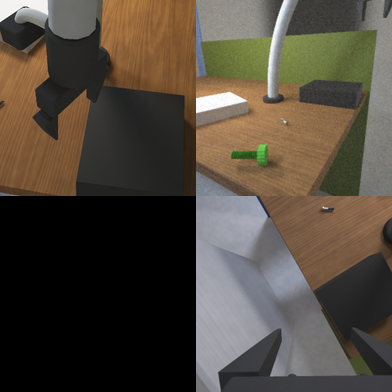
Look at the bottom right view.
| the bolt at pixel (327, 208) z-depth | 355mm |
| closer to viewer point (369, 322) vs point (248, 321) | point (369, 322) |
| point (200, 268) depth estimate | 485mm |
